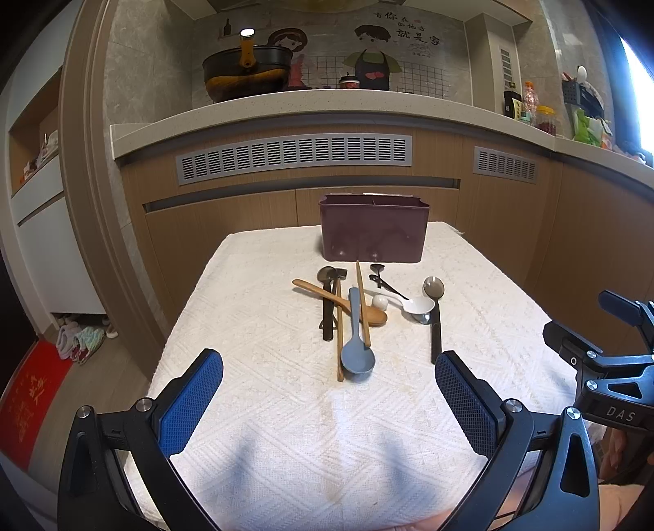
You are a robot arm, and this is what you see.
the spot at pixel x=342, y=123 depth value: 0.500 m.
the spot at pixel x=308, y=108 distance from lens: 0.456 m.
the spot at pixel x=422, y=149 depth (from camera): 0.535 m.
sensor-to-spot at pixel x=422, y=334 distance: 0.278 m.
